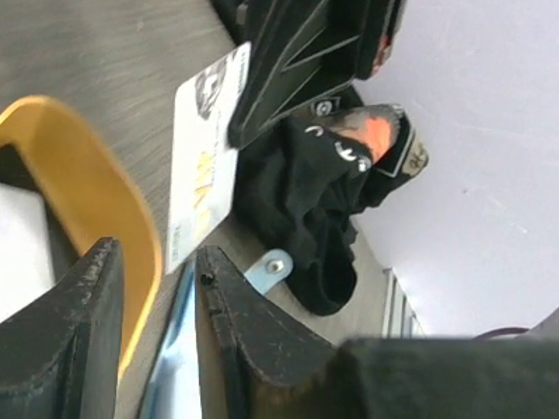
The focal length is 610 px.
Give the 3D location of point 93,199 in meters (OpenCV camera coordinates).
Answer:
(-0.089, -0.005, 0.279)

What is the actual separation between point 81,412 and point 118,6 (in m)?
0.41

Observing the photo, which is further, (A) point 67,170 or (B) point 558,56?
(B) point 558,56

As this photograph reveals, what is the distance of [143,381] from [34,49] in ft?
0.63

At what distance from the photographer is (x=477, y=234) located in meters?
0.84

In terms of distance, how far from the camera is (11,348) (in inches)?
2.96

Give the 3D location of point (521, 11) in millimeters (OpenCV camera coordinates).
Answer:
(268, -224, 730)

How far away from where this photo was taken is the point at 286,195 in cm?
46.6

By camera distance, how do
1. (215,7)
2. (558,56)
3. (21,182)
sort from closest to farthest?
(21,182) → (215,7) → (558,56)

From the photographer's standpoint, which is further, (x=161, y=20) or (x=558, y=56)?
(x=558, y=56)

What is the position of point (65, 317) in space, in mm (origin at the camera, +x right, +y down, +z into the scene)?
(-33, 17, 90)

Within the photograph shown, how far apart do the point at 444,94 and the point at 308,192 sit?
0.35 m

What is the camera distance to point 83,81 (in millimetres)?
353

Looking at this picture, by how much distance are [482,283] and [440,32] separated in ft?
1.09

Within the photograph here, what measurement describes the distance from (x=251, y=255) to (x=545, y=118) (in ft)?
1.51

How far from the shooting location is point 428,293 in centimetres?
88.2

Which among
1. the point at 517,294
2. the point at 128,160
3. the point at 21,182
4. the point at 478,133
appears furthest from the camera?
the point at 517,294

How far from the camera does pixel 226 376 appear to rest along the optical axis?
0.07m

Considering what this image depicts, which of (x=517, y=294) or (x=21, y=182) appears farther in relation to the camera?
(x=517, y=294)

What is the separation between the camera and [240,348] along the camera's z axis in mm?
80

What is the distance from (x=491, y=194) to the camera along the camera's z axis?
81.3 cm

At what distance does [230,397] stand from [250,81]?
199mm

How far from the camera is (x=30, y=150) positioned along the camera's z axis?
25.9 cm
